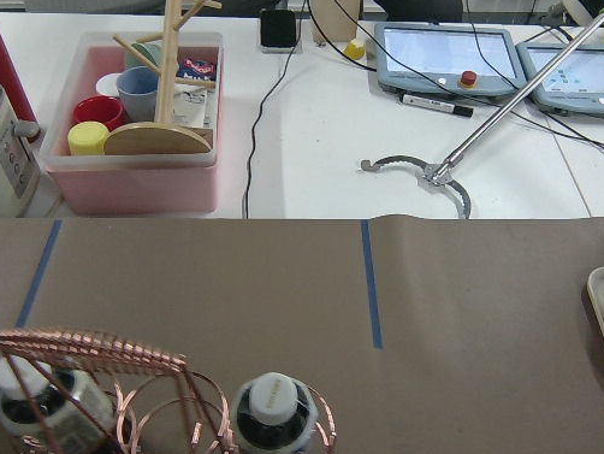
Measured from the camera, the point at x=289, y=104 is 105.0 cm away.
By my estimate, the point at x=528, y=326 is 63.4 cm from the camera.
Measured in 3D, the distance from the point at x=23, y=399 to the point at x=385, y=25 is 101.9 cm.
Between the point at x=47, y=337 and the point at x=544, y=182, the object deeper in the scene is the point at x=544, y=182.
The point at x=247, y=283 is at a depth of 66.4 cm.
Of the point at x=385, y=25 and the point at x=23, y=399, the one farther from the camera is the point at x=385, y=25.
Straight-line distance, the point at x=47, y=337 to the point at x=289, y=104: 75.6 cm.
